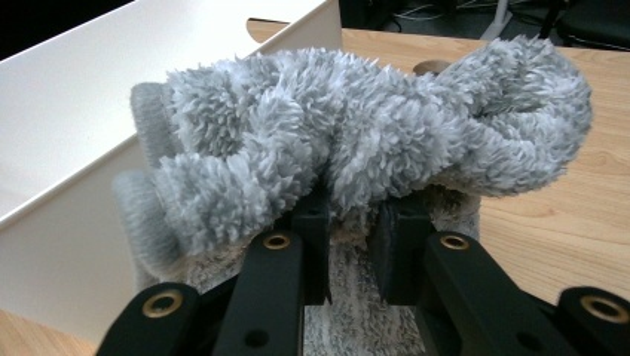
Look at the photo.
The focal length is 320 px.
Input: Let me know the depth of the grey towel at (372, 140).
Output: 74 millimeters
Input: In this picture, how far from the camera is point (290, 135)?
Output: 72 millimeters
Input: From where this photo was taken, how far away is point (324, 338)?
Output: 96 millimeters
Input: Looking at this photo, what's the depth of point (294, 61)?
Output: 81 millimeters
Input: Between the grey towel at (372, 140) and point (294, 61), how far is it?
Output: 28 millimeters
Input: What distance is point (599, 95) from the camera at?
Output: 307 millimeters
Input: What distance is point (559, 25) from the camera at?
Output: 749 millimeters
